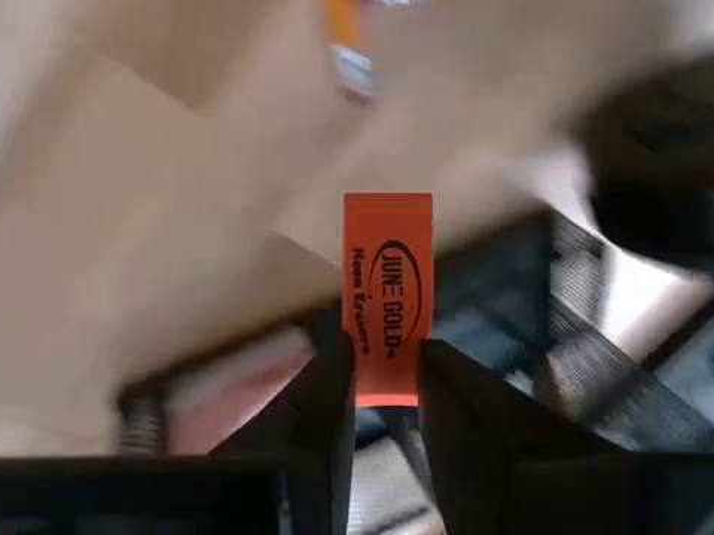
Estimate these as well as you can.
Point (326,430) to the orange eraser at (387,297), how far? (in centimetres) Close to 3.9 cm.
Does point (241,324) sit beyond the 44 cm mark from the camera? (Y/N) N
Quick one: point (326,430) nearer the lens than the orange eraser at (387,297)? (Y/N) Y
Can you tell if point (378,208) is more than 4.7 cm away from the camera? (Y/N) Y
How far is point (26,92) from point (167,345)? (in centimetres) Around 9.8 cm.
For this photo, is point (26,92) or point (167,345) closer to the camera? That would be point (26,92).
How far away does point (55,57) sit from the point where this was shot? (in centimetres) I'd say 12.1 cm.
